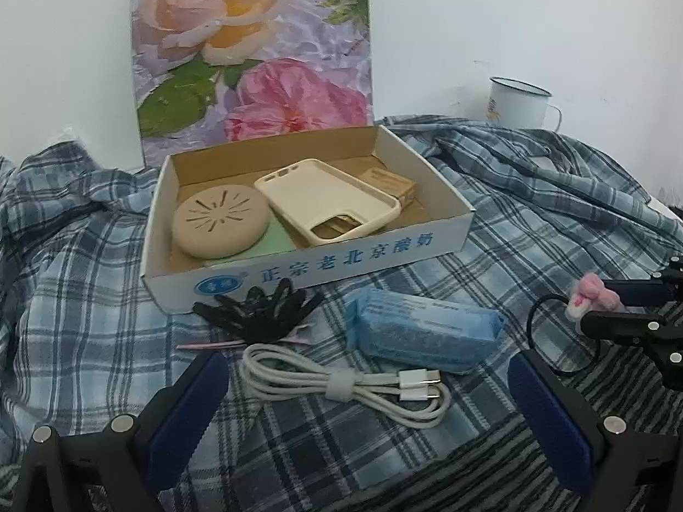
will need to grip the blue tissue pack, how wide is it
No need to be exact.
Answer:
My estimate is 36 mm.
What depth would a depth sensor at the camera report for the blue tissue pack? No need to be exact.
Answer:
161 mm or so.
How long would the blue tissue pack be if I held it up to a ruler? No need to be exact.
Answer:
Looks like 80 mm.
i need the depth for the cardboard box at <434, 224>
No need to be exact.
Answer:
Around 237 mm.
